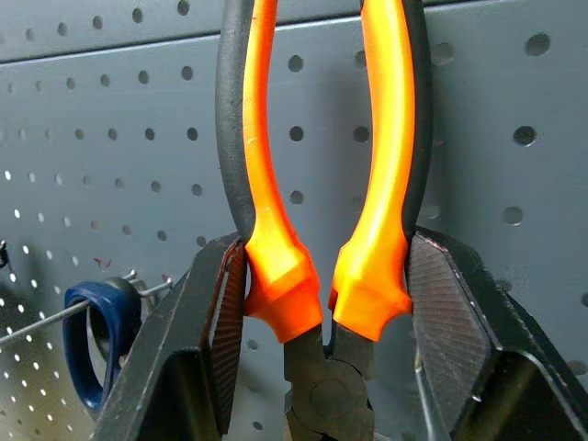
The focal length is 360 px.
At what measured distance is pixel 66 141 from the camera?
0.21m

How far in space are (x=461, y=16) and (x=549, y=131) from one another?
1.88 inches

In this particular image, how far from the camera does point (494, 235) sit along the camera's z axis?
13.1cm

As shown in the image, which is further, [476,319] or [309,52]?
[309,52]

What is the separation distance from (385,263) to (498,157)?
0.07 metres

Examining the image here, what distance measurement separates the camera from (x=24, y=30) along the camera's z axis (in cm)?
19.8

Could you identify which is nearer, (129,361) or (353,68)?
(129,361)

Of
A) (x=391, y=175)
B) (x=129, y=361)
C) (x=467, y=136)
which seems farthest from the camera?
(x=467, y=136)

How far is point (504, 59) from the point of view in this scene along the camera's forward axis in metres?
0.11

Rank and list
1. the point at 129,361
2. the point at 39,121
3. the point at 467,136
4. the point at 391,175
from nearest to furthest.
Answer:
the point at 129,361 → the point at 391,175 → the point at 467,136 → the point at 39,121

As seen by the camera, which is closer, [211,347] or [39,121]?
[211,347]

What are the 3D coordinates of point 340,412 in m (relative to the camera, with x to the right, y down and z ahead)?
(0.013, 0.046, 0.084)

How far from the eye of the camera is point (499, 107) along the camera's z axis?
0.12 m

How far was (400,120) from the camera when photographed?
80 millimetres

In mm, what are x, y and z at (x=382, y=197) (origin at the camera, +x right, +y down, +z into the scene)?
(22, -5, 83)

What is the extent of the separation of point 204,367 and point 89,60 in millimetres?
186

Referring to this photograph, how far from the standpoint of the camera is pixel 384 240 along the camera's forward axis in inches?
3.27

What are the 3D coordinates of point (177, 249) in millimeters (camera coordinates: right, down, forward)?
(-59, 17, 194)

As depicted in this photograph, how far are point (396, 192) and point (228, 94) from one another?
0.146 ft

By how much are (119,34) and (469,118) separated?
162mm

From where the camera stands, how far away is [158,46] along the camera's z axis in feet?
0.54

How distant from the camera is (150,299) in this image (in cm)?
20.8

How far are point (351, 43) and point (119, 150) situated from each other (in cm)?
13.2
